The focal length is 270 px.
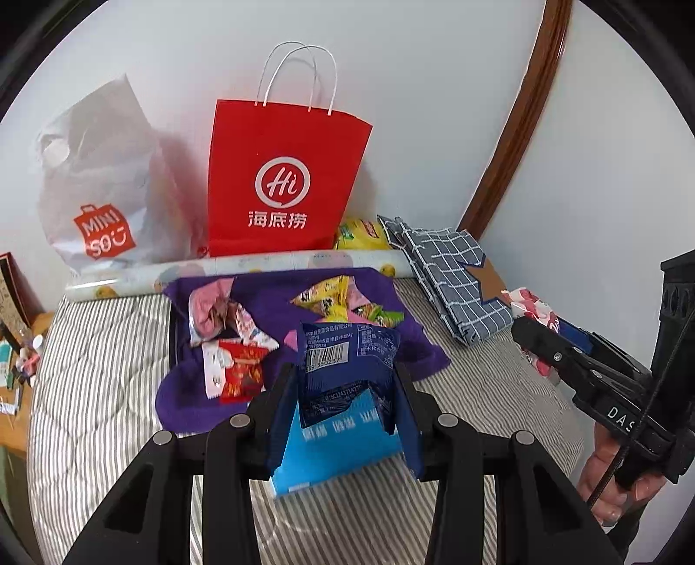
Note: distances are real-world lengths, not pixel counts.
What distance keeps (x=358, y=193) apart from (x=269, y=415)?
1.807 feet

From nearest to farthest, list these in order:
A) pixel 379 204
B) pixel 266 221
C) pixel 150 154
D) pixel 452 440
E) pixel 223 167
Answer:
1. pixel 452 440
2. pixel 150 154
3. pixel 223 167
4. pixel 266 221
5. pixel 379 204

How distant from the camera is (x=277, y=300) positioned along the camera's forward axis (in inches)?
15.46

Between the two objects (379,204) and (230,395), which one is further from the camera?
(379,204)

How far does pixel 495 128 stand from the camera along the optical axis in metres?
0.509

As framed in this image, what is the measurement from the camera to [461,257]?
23.60 inches

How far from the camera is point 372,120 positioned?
431 millimetres

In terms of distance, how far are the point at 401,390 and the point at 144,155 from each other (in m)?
0.383

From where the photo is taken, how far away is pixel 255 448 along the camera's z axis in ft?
0.220

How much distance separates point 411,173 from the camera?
55.6 cm

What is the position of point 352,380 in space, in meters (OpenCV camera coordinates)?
(0.004, 0.032, 0.105)

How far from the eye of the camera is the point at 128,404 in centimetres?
21.4

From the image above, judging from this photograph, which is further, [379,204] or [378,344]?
[379,204]

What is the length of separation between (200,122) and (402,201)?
48.0 cm

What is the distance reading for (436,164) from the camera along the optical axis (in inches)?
21.88

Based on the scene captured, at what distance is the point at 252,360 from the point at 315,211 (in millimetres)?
268

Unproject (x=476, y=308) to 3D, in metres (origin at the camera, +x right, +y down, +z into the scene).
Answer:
(0.268, 0.013, 0.490)

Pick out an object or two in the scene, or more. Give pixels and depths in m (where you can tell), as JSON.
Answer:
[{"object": "striped sheet", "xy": [95, 382]}, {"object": "dark blue snack packet", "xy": [348, 369], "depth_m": 0.108}, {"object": "purple cloth", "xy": [269, 304], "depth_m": 0.383}, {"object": "white Miniso plastic bag", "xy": [99, 186]}, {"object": "yellow pack", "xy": [360, 234], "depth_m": 0.536}, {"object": "light blue box", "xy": [339, 456], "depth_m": 0.201}]
